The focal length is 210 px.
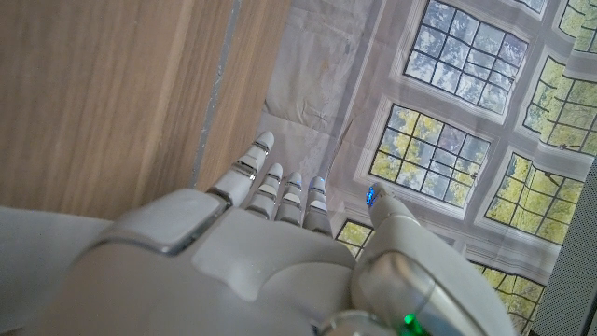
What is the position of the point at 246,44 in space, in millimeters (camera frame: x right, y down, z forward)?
(-78, -170, 292)

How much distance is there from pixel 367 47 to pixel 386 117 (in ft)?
0.509

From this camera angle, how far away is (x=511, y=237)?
1.855 ft

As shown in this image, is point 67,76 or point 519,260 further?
point 519,260

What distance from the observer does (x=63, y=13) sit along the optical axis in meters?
0.088

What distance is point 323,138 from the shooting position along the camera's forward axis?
0.497 metres

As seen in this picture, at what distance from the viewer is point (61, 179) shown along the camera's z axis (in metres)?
0.105

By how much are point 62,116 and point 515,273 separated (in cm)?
91.9

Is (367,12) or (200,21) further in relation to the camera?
(367,12)

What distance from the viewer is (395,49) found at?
0.479 metres

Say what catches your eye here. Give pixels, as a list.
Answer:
- window backdrop (466, 122)

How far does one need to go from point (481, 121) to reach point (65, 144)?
69.6cm

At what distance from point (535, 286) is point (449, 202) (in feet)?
1.291

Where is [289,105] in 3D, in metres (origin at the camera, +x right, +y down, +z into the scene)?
(-0.031, -0.156, 0.499)

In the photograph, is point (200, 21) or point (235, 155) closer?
point (200, 21)

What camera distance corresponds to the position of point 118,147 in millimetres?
134

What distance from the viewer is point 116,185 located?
0.139 metres

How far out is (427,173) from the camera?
508 mm
